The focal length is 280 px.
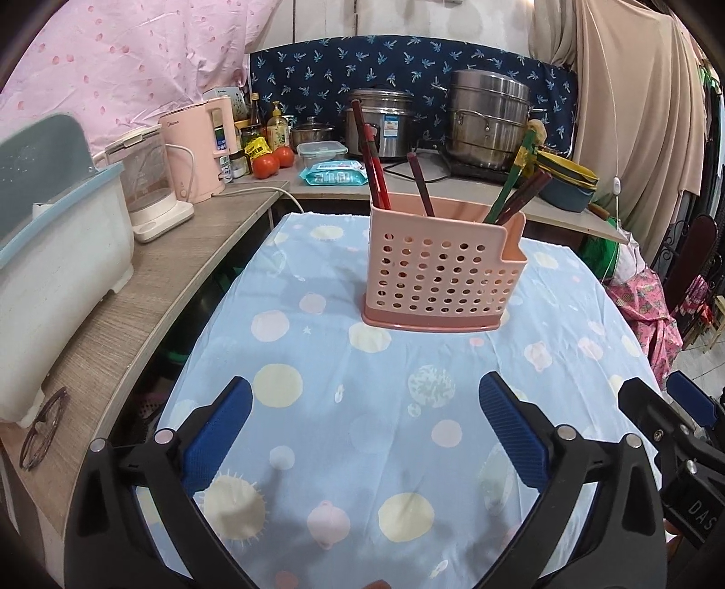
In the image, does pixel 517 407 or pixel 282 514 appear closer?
pixel 517 407

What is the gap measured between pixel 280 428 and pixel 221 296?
25.7 cm

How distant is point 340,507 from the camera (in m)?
0.181

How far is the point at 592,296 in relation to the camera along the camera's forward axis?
1.311 ft

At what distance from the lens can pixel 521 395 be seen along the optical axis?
10.31 inches

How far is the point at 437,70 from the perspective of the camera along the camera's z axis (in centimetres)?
82.6

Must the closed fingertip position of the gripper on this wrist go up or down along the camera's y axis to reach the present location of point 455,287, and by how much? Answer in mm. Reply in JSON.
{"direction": "up", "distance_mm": 43}

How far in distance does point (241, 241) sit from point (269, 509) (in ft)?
1.521

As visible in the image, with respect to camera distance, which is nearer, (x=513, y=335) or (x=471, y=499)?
(x=471, y=499)

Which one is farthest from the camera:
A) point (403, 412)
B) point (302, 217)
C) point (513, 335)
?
point (302, 217)

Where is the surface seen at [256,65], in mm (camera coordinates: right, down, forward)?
(-472, -1011, 849)

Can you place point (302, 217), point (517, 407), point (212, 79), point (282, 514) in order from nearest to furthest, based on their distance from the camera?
point (517, 407), point (282, 514), point (302, 217), point (212, 79)

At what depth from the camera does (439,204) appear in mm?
299

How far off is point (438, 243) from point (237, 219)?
15.16 inches

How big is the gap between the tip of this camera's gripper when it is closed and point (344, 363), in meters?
0.170

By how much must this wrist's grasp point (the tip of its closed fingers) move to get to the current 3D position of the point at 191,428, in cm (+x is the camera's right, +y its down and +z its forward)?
(-5.4, 0.8, -6.3)

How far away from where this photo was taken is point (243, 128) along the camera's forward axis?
32.04 inches

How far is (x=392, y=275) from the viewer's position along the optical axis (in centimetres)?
29.4

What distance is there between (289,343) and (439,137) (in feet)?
3.755

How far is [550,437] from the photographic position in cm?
6.2

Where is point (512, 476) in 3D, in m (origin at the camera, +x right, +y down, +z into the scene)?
(0.141, 0.172, 0.193)

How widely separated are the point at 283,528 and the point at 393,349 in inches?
8.67

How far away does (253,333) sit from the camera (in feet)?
1.043

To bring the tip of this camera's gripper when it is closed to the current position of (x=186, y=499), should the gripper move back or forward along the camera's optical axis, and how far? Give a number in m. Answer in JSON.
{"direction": "back", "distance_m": 0.090}

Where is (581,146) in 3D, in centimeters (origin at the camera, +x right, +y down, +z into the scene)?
(93.5, -63.4, 78.8)

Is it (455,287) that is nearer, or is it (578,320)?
(455,287)

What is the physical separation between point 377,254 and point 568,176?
0.739 metres
